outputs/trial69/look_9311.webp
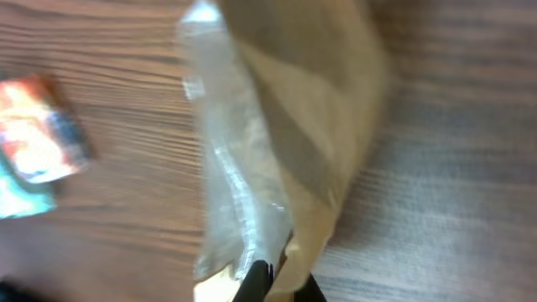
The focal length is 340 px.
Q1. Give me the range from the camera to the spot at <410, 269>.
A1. 182 millimetres

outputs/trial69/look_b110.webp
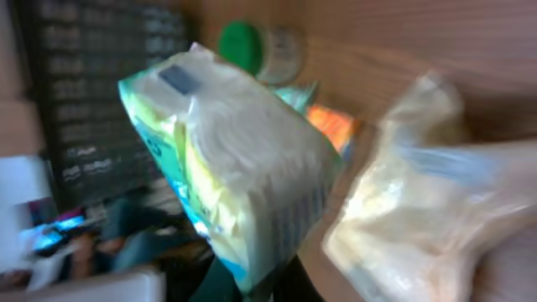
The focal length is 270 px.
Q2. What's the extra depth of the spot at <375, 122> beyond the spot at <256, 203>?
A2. 216 millimetres

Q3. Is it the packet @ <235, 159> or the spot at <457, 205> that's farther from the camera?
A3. the spot at <457, 205>

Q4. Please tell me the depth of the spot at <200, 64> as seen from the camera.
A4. 85 millimetres

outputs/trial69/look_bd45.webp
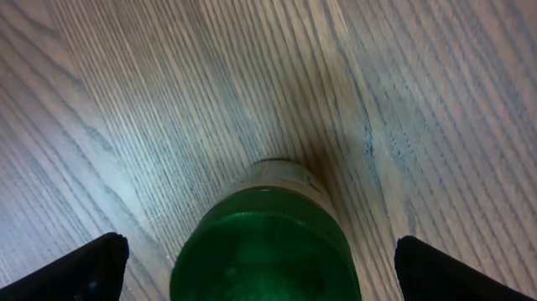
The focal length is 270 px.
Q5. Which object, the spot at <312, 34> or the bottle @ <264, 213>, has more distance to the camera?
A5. the spot at <312, 34>

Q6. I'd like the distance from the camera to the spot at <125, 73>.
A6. 172 millimetres

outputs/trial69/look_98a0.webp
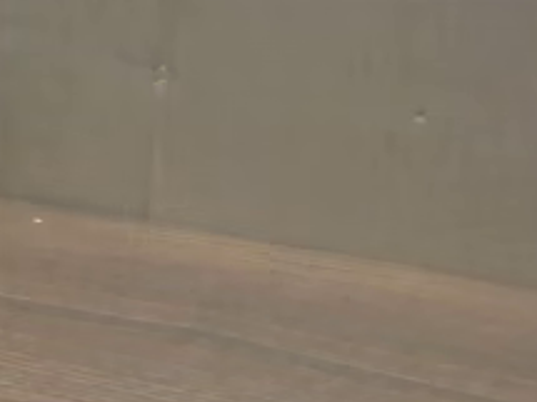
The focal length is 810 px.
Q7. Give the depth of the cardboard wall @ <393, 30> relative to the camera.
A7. 589 millimetres

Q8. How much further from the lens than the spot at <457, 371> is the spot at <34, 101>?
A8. 135 millimetres

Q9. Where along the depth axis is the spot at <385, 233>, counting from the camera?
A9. 640 millimetres

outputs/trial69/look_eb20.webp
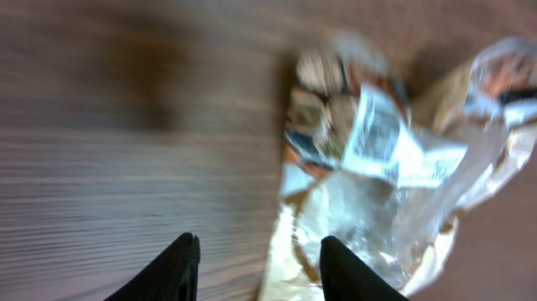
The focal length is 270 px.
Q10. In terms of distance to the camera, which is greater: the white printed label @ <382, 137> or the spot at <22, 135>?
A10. the white printed label @ <382, 137>

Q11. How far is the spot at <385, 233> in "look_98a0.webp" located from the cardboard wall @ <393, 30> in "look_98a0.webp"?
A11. 153 millimetres

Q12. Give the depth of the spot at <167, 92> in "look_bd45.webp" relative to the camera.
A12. 171 millimetres

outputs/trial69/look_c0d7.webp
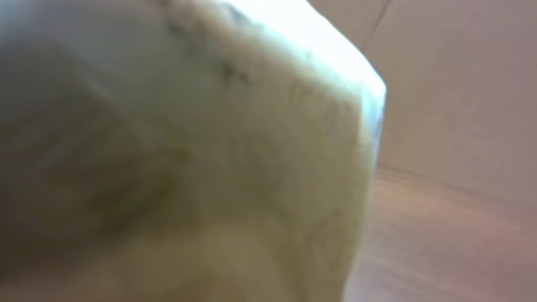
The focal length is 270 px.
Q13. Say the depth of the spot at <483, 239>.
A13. 420 millimetres

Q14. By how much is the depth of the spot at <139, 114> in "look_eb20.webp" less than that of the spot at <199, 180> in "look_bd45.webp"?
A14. 65 millimetres

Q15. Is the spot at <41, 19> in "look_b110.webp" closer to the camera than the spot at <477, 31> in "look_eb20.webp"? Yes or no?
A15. no

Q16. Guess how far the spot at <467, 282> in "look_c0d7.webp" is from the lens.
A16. 383 millimetres

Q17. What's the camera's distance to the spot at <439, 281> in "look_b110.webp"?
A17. 216 millimetres

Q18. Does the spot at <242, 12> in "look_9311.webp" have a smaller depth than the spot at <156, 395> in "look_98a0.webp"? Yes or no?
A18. yes

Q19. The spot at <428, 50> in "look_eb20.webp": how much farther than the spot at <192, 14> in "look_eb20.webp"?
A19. 48 millimetres

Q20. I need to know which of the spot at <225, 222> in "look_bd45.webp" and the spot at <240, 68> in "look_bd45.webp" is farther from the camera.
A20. the spot at <240, 68> in "look_bd45.webp"

